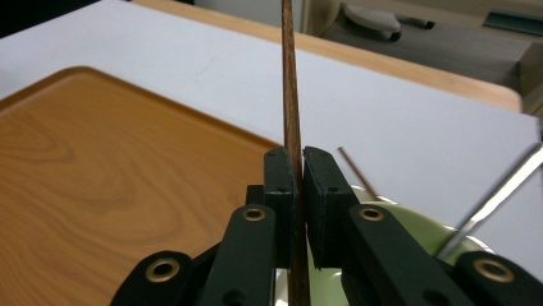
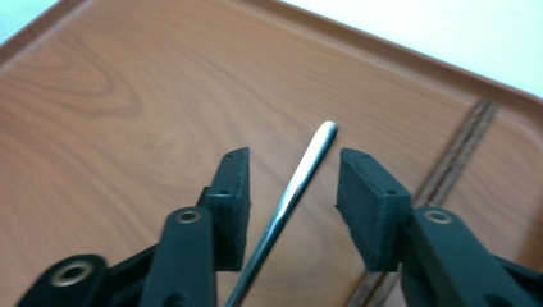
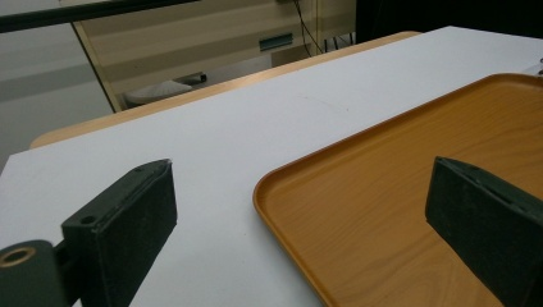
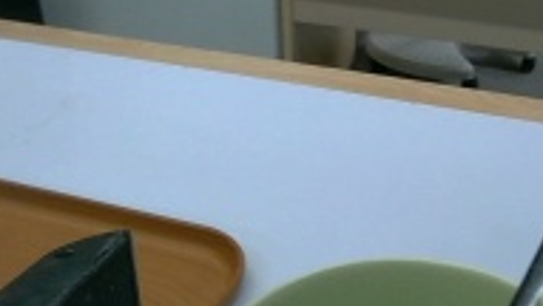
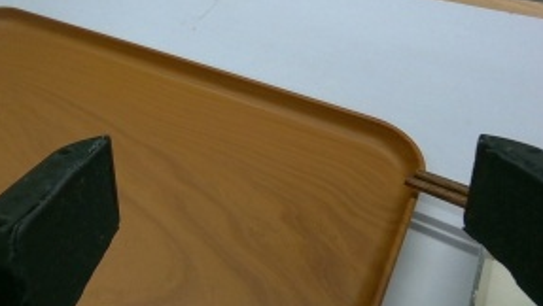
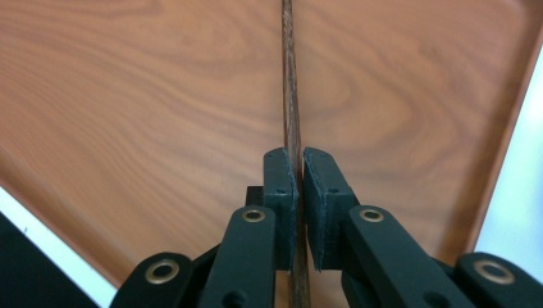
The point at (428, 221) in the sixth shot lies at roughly 122 mm from the camera.
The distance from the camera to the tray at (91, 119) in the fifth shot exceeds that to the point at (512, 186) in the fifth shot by 156 mm.
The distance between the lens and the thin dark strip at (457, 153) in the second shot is 140 mm.
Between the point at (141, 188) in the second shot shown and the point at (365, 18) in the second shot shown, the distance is 189 mm.
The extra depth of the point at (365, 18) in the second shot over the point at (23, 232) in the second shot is 33 mm.
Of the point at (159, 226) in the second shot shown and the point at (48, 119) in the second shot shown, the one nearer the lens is the point at (159, 226) in the second shot shown.
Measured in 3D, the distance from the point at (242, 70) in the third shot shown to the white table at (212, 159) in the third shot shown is 2027 mm.
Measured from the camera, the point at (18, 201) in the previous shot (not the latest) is 66 mm away.
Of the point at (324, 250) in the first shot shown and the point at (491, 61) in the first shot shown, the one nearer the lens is the point at (324, 250) in the first shot shown.
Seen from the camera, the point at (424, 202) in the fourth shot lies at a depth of 351 mm.
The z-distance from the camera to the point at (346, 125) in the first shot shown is 340 mm.
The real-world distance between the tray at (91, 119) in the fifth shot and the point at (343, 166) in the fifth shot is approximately 150 mm.
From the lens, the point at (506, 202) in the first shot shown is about 272 mm away.
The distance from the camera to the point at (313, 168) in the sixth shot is 92 mm.
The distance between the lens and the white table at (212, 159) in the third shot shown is 279 mm.
